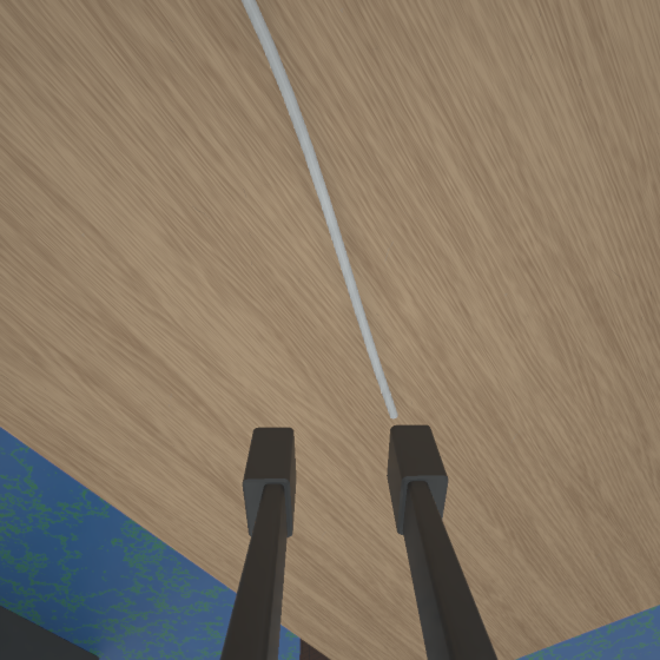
Question: For this image, determine the depth of pixel x=483, y=338.
Answer: 331mm.

Question: How far does the camera sit from pixel x=469, y=334?
Answer: 329mm.

Question: Next: depth of pixel x=519, y=629 minus depth of pixel x=501, y=12.
Answer: Estimated 281mm.

Question: Say whether pixel x=629, y=402 is located less than 650mm from the camera that shot this. (yes/no)
Answer: Yes.

Question: How far is pixel x=519, y=629 to pixel x=629, y=402?
Answer: My estimate is 331mm.

Question: Quick sanity check: pixel x=224, y=552 more than 600mm out from the camera? (yes/no)
Answer: No.

Question: Find the depth of pixel x=212, y=367.
Answer: The depth is 334mm.

